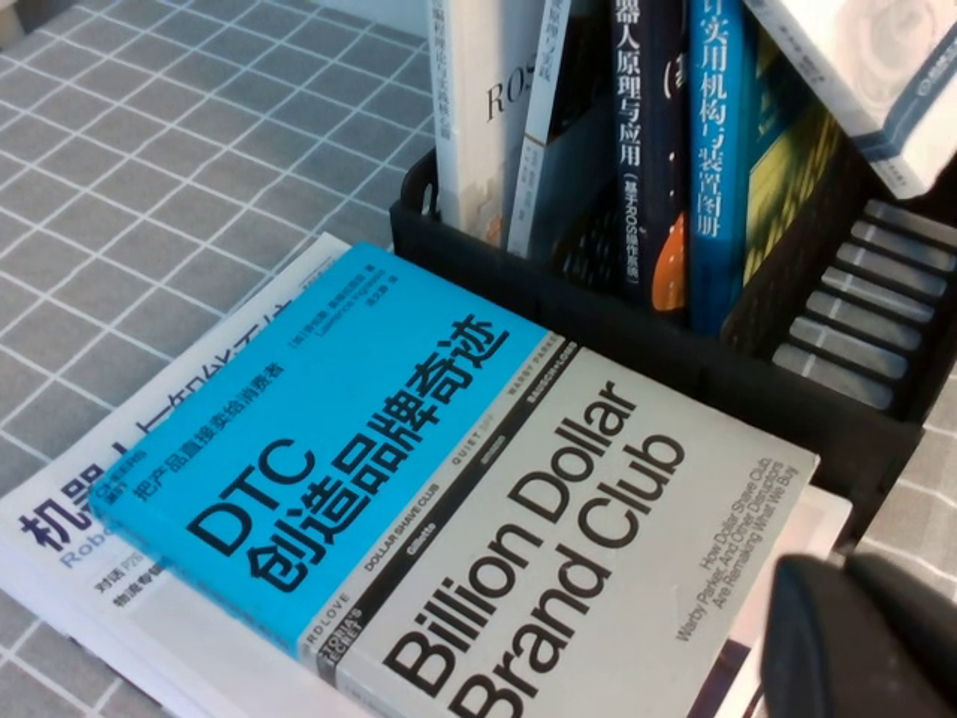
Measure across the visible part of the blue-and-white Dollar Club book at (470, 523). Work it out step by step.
Real size ≈ 23.4 cm
Edge pixels: (196, 394), (723, 644)
Size in the image = √((723 − 196)² + (644 − 394)²) = 583 px
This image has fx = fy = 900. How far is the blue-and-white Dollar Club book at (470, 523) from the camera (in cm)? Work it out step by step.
Depth = focal length × real size ÷ size in the image = 900 × 23.4 ÷ 583 = 36.1 cm
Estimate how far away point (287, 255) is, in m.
0.541
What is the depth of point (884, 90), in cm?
35.0
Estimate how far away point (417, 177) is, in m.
0.438
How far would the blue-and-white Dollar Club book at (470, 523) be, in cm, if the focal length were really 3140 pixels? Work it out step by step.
Depth = focal length × real size ÷ size in the image = 3140 × 23.4 ÷ 583 = 126.0 cm
